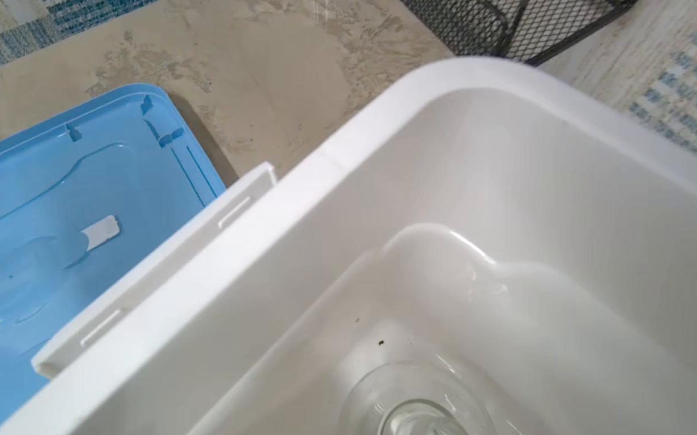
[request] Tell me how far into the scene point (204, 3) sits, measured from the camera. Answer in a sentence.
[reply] The depth is 0.432 metres.
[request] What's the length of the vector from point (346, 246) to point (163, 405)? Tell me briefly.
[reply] 0.076 metres or so.
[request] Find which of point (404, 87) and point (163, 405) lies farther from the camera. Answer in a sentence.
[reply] Point (404, 87), it's more distant.
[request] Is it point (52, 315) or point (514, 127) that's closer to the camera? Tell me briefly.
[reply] Point (514, 127), I think.
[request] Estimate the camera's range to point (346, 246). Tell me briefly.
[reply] About 0.138 metres.
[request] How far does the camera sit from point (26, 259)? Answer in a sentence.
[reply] I'd estimate 0.260 metres.
